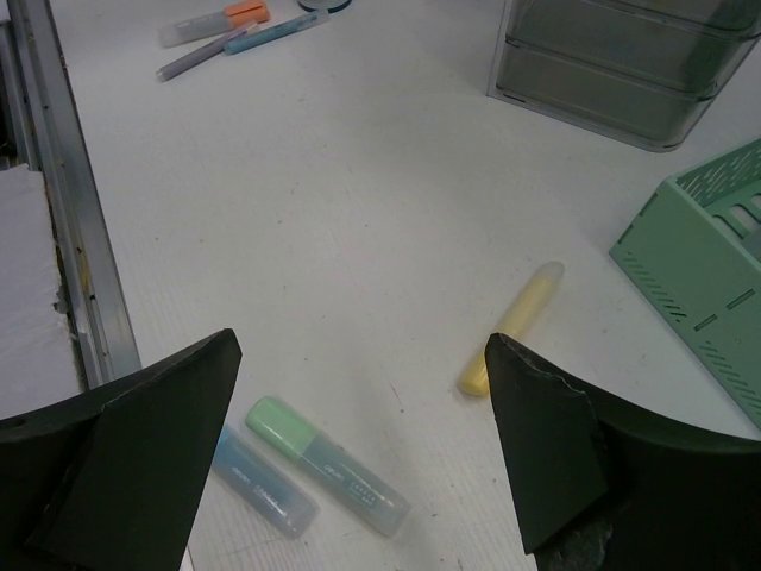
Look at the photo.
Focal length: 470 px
Prompt: Relative to the camera, where is the lid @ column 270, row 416? Axes are x right, y down, z forward; units are mm.
Response: (-73, 82, 307)

